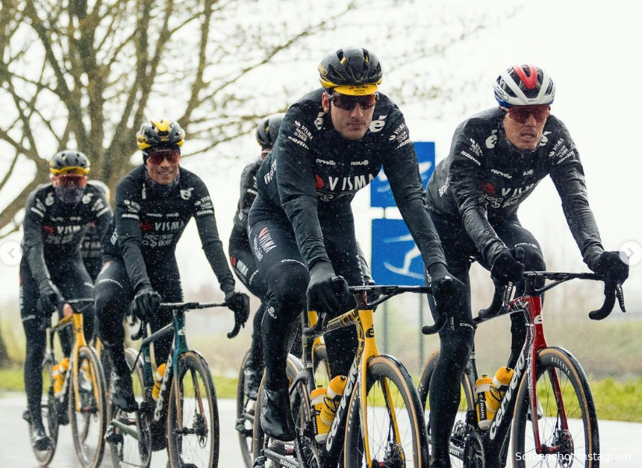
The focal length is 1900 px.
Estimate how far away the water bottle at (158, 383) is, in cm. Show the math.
Endpoints: (163, 363), (154, 400)
Physical span ≈ 26.2 cm
Span in the image = sqrt((163 - 154)^2 + (400 - 363)^2) = 38 px
Depth = focal length * physical span / span in the image = 1900 * 26.2 / 38 = 1310.0 cm
